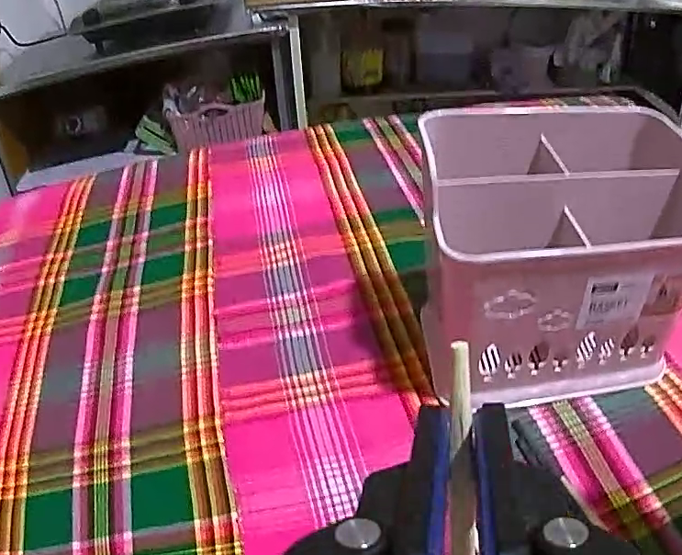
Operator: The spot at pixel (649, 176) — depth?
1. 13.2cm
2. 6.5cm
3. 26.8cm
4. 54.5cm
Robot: 3
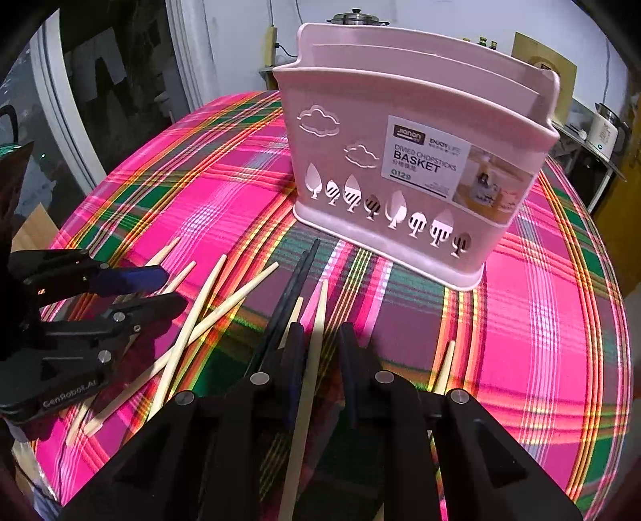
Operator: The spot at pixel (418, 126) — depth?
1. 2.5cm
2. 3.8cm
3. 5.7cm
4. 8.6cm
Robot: 4
